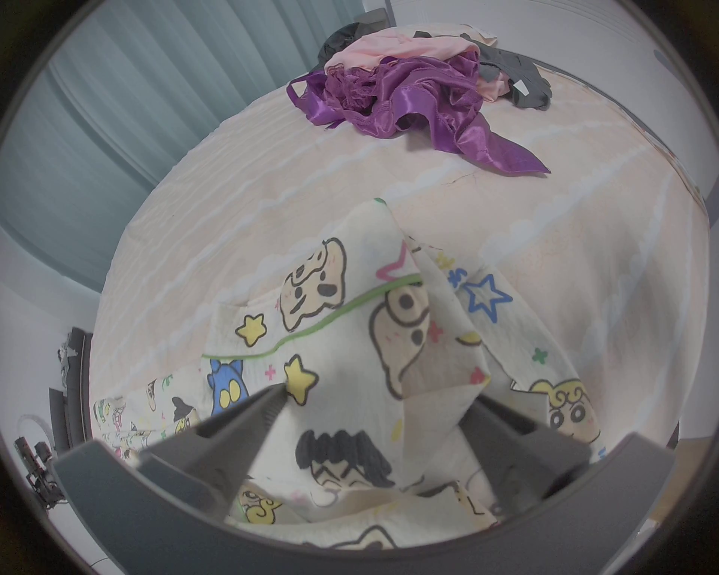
Operator: Of the two, the point at x=500, y=298 and the point at x=493, y=207, which one is farther back?
[A] the point at x=493, y=207 [B] the point at x=500, y=298
Robot: A
Operator: Calculate the distance from the point at x=280, y=265 to the point at x=520, y=227.
[A] 0.17 m [B] 0.24 m [C] 0.51 m [D] 0.35 m
Robot: A
Operator: How far away does the point at x=446, y=174 sit from the point where this was shot?
[A] 0.13 m [B] 0.27 m
Robot: A
Operator: Find how much deeper the point at x=280, y=265 is than the point at x=520, y=227 in this image. A rough figure will do.
Robot: 0.04 m
